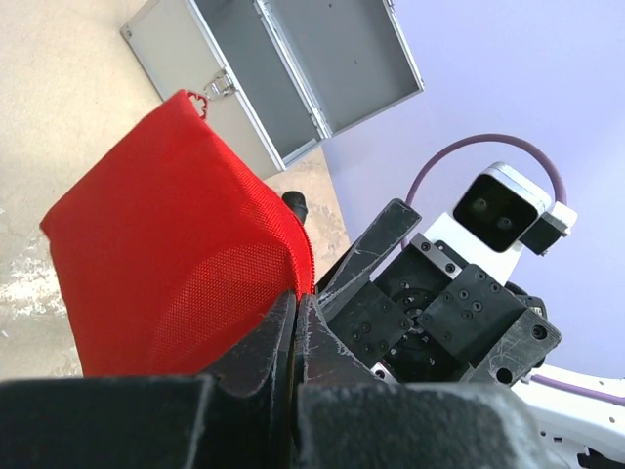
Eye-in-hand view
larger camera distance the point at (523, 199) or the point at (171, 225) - the point at (523, 199)
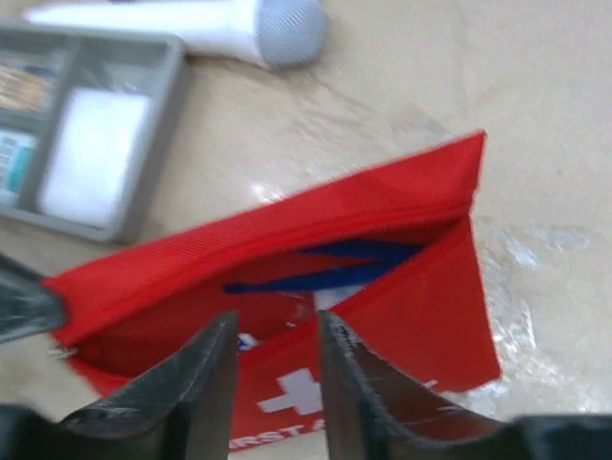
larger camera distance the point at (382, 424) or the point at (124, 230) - the point at (124, 230)
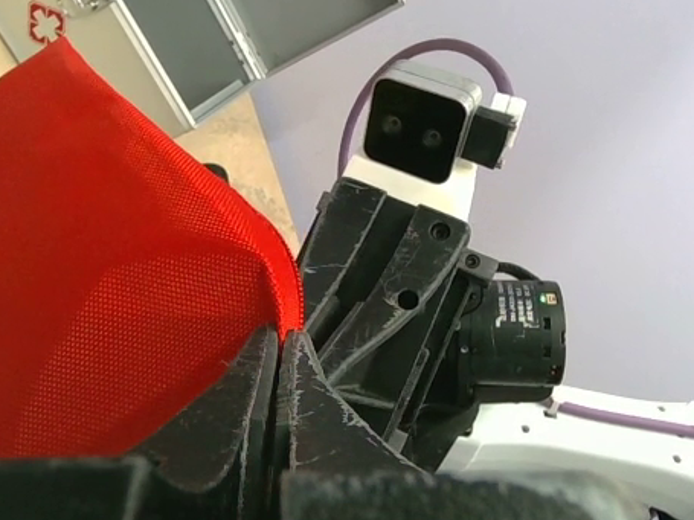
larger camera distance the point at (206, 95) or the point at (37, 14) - the point at (206, 95)
